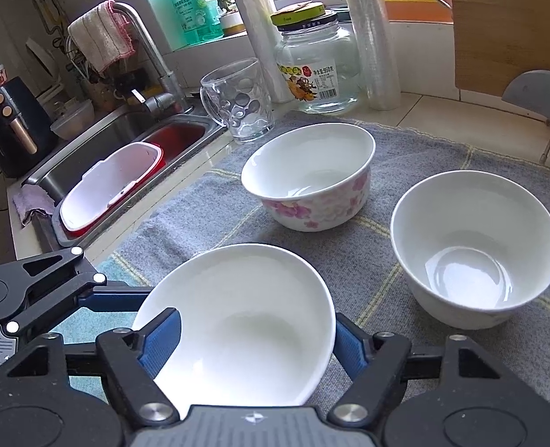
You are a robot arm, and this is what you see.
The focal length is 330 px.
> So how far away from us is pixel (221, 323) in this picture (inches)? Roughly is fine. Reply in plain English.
It's roughly 6in from the lens.
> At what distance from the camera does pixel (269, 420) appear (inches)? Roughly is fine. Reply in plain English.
About 2in.
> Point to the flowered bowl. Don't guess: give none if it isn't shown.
(310, 175)
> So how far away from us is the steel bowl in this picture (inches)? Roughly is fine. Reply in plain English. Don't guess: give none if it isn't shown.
none
